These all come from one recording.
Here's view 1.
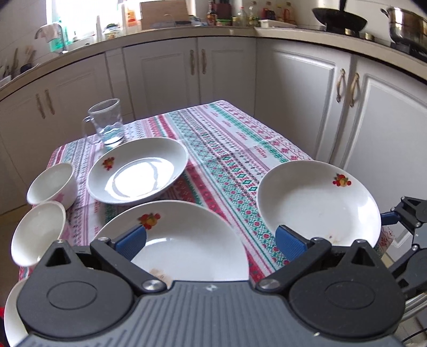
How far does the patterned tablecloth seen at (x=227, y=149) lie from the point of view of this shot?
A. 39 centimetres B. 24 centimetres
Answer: A
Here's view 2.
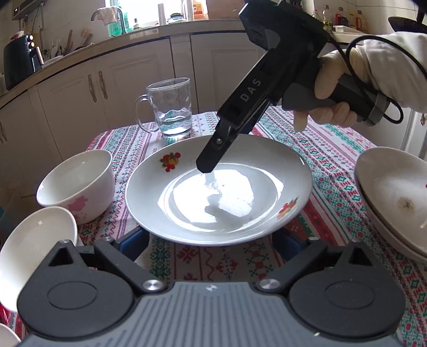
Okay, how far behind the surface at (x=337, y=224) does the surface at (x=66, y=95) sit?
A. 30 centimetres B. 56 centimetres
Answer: B
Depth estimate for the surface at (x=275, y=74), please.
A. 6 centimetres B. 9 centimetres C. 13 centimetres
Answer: C
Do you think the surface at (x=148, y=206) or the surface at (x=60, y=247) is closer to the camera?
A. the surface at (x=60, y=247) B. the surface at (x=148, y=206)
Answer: A
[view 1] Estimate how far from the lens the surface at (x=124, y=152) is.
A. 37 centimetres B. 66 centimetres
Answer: A
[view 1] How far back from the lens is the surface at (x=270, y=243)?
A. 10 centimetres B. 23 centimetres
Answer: B
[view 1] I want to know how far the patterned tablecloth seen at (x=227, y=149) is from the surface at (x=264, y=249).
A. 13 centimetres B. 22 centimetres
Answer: B
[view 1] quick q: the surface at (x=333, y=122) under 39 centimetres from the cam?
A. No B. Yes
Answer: A
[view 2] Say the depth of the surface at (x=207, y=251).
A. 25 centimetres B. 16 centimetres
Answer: B
